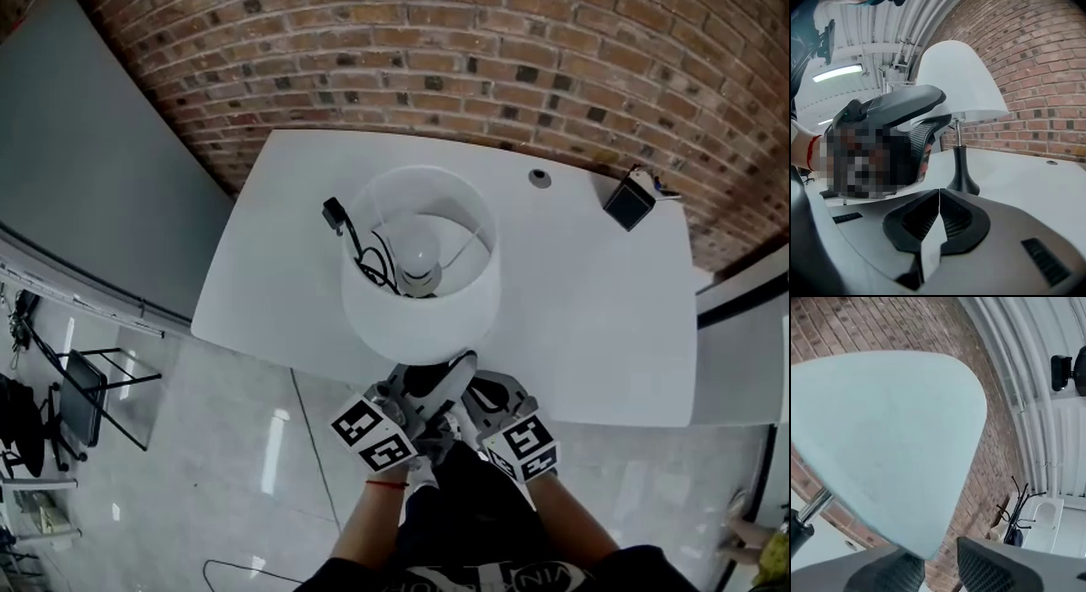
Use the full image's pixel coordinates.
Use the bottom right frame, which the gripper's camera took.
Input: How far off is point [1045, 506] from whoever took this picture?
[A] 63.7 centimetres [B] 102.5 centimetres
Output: B
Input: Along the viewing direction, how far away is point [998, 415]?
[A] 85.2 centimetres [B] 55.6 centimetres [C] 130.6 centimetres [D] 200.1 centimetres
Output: C
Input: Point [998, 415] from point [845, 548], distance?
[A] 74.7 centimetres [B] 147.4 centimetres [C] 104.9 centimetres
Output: B
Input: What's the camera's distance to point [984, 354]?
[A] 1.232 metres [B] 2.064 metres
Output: A
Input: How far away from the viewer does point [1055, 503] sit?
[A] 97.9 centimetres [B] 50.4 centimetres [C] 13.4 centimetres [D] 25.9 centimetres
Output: A
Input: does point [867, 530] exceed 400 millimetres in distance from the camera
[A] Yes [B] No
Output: A
